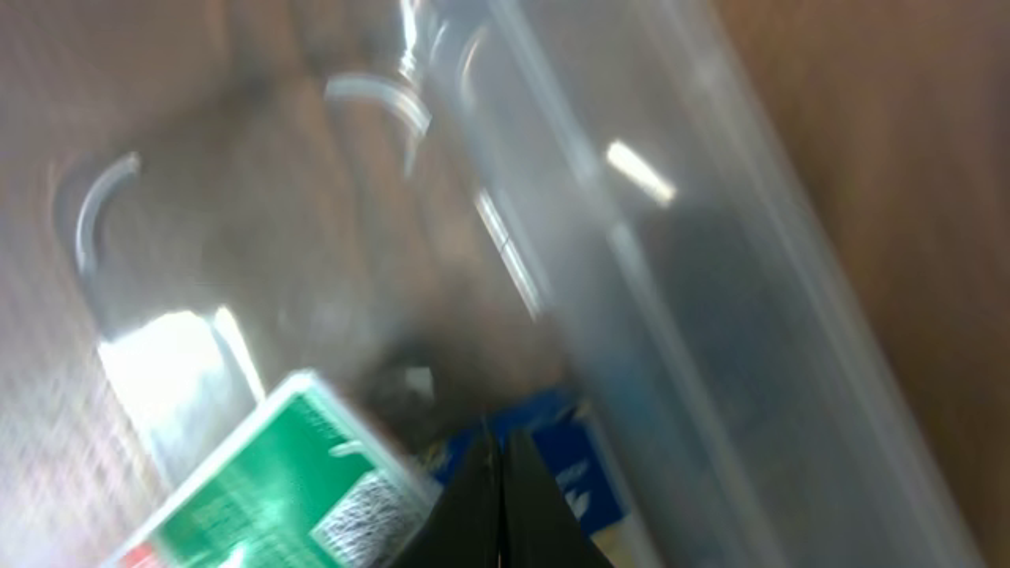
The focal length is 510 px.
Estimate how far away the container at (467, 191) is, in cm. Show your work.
Actual size: about 23.2 cm
Opposite edges: (81, 283), (843, 283)
Size in the image = 843 - 81 = 762 px
Depth = focal length * actual size / size in the image = 510 * 23.2 / 762 = 15.5 cm
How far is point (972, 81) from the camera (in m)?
0.189
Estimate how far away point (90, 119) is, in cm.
14.0
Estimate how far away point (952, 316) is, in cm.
17.9
